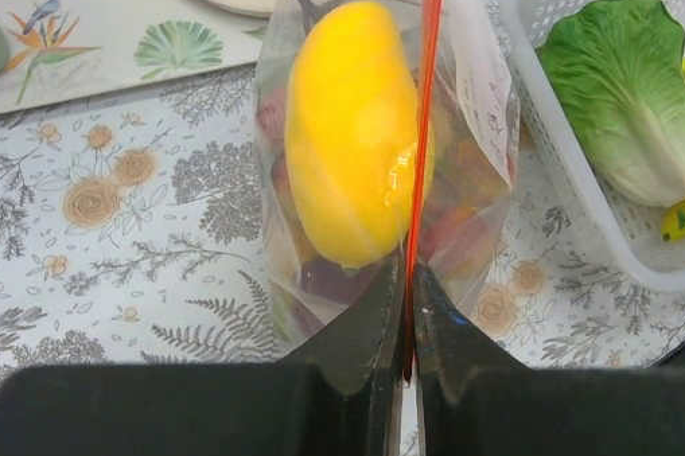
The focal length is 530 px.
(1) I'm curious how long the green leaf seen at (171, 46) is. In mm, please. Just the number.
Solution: 69
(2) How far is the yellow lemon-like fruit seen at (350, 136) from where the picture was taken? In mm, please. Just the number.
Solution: 183
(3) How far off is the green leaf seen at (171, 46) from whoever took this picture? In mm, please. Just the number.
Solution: 447
